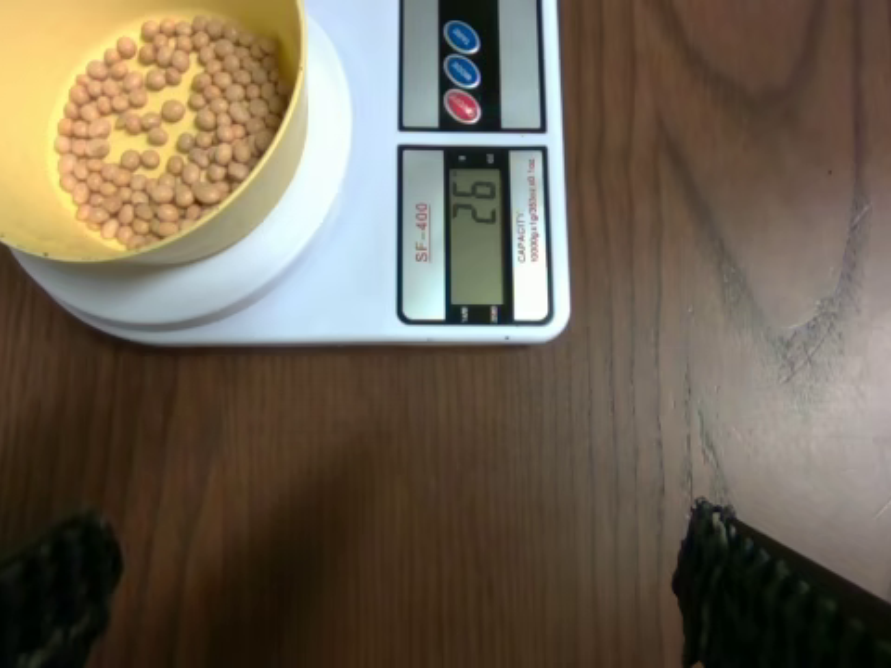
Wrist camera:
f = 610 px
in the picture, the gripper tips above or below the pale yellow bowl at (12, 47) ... below
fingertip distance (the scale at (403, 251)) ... 0.139 m
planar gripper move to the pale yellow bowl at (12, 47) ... left by 0.130 m; up by 0.071 m
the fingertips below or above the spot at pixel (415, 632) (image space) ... above
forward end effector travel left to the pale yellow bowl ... 0.150 m
